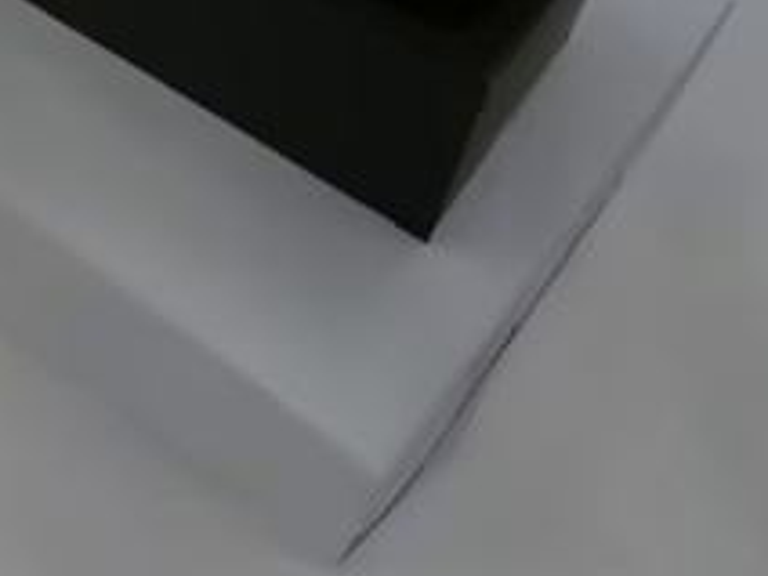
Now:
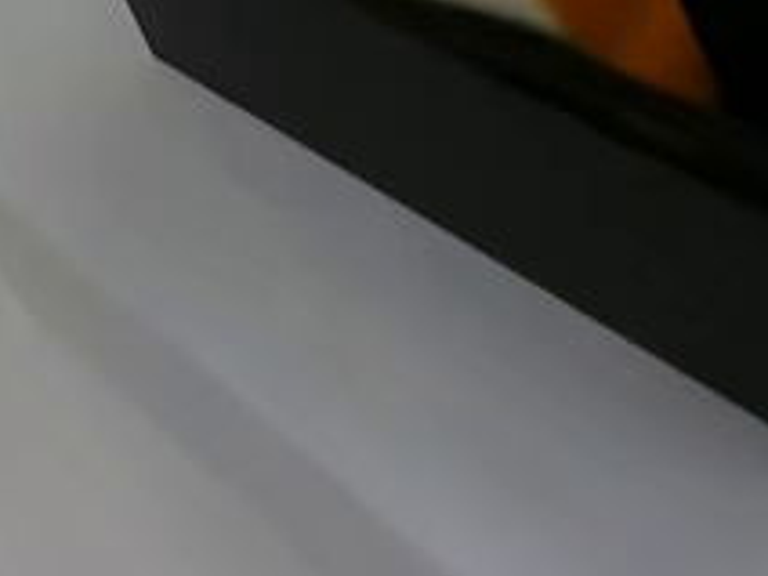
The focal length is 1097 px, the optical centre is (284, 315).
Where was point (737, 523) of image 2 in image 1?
[347, 274]
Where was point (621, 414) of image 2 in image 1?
[274, 207]
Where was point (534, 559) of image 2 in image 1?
[213, 303]
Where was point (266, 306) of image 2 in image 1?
[13, 132]
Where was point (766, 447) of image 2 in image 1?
[367, 226]
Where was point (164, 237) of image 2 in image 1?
out of view
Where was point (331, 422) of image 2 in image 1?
[66, 216]
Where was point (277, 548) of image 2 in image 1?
[19, 360]
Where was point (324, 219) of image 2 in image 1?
[58, 68]
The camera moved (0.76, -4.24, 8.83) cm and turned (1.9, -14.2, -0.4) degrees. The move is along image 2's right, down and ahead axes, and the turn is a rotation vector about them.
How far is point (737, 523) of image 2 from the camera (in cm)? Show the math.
Same point in image 1: (347, 274)
Lens distortion: small
Without the rotation = (347, 274) rotated by (-1.9, 14.2, 0.4) degrees = (630, 311)
Disparity in y = 311 − 523 = -212 px
Pixels from centre = 311 − 315 = -4 px
Depth = (focal length × move down − pixels from centre × move ahead) ÷ disparity = (1097 × (-4.24) − (-4) × 8.83) ÷ (-212) = (-4651.28 − (-35.32)) ÷ (-212) = -4615.96 ÷ (-212) = 21.8 cm
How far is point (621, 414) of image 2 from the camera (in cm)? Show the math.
Same point in image 1: (274, 207)
Lens distortion: small
Without the rotation = (274, 207) rotated by (-1.9, 14.2, 0.4) degrees = (551, 242)
Disparity in y = 242 − 414 = -172 px
Pixels from centre = 242 − 315 = -73 px
Depth = (focal length × move down − pixels from centre × move ahead) ÷ disparity = (1097 × (-4.24) − (-73) × 8.83) ÷ (-172) = (-4651.28 − (-644.59)) ÷ (-172) = -4006.69 ÷ (-172) = 23.3 cm
